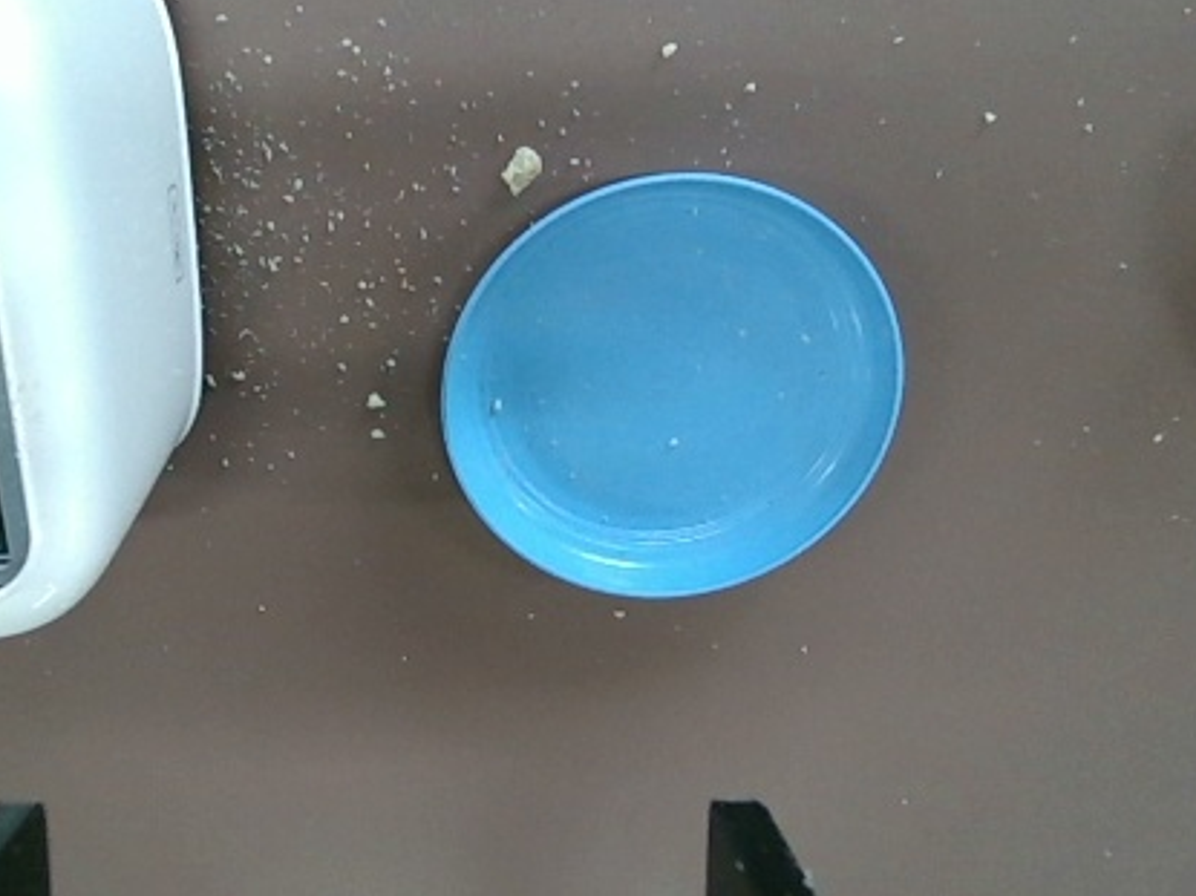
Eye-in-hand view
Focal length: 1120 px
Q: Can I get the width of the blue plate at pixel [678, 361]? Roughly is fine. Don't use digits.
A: Eight inches
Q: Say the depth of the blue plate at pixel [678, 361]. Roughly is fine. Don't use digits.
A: Nineteen inches
